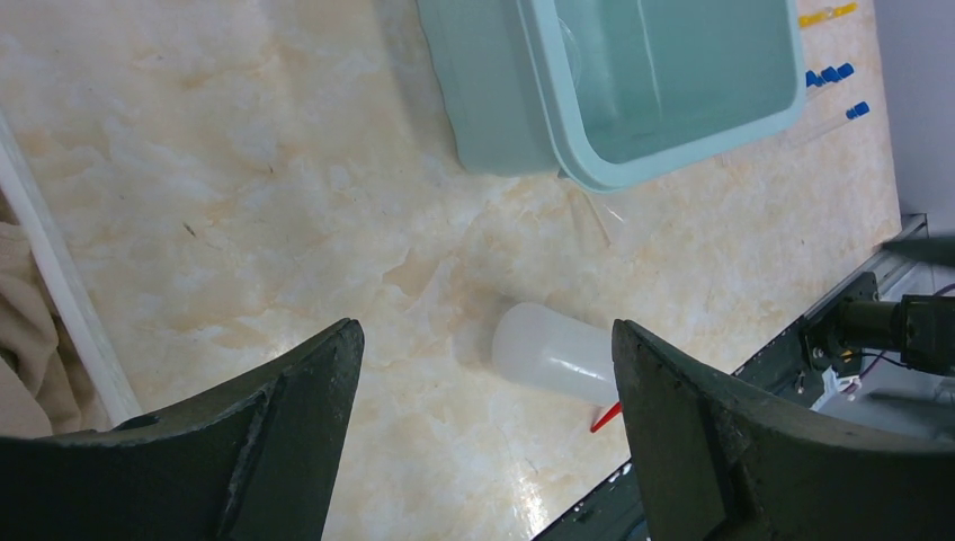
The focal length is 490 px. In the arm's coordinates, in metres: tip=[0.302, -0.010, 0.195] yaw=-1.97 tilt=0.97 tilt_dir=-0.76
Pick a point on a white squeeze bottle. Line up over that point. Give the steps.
White squeeze bottle: at (552, 349)
Where the gripper would land: (354, 302)
Offset right in the image ≈ 0.125 m
Offset up in the image ≈ -0.033 m
Image right, in the arm's axes = (cos(yaw), sin(yaw)) = (cos(-1.97), sin(-1.97)) = (-0.389, -0.921)
Image up, in the arm's axes = (-sin(yaw), cos(yaw)) = (0.921, -0.389)
Move = offset right × image right + offset up × image up = 0.125 × (-0.389, -0.921) + (-0.033) × (0.921, -0.389) = (-0.079, -0.102) m
Target = tip + move = (0.302, -0.010) + (-0.079, -0.102) = (0.223, -0.112) m
Length of the move = √((-0.079)² + (-0.102)²) = 0.129 m
Lined up to begin with (within 0.02 m)? 0.129 ≥ 0.02, so no
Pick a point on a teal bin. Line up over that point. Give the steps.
Teal bin: at (608, 90)
Where the gripper would land: (354, 302)
Offset right in the image ≈ 0.216 m
Offset up in the image ≈ 0.176 m
Image right, in the arm's axes = (cos(yaw), sin(yaw)) = (cos(-1.97), sin(-1.97)) = (-0.389, -0.921)
Image up, in the arm's axes = (-sin(yaw), cos(yaw)) = (0.921, -0.389)
Move = offset right × image right + offset up × image up = 0.216 × (-0.389, -0.921) + 0.176 × (0.921, -0.389) = (0.078, -0.267) m
Target = tip + move = (0.302, -0.010) + (0.078, -0.267) = (0.380, -0.277) m
Length of the move = √(0.078² + (-0.267)²) = 0.278 m
Lined up to begin with (within 0.02 m)? 0.278 ≥ 0.02, so no
